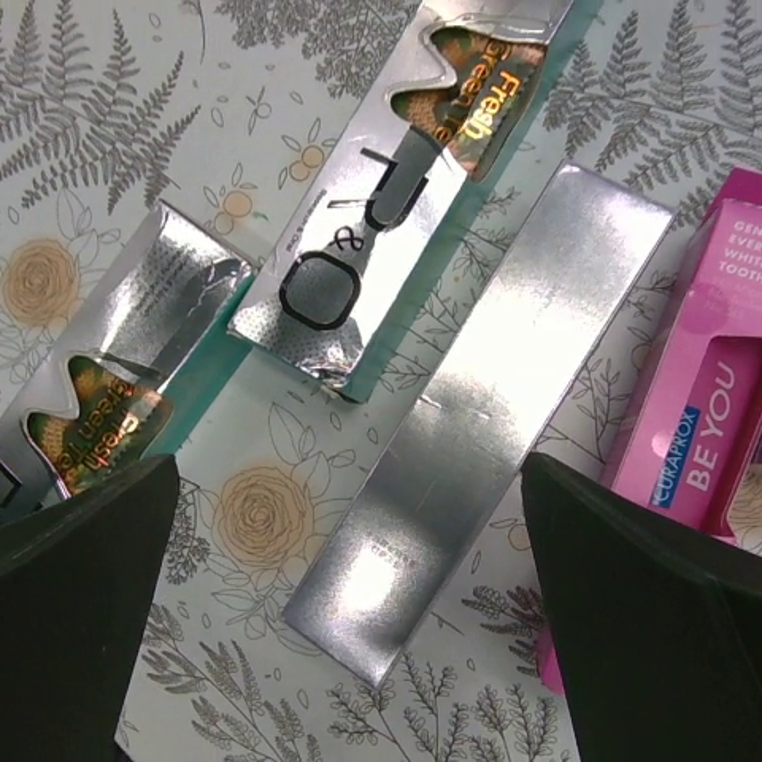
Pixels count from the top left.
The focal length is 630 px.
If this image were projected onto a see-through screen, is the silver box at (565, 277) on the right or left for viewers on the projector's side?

right

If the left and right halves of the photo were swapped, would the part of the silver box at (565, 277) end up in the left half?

yes

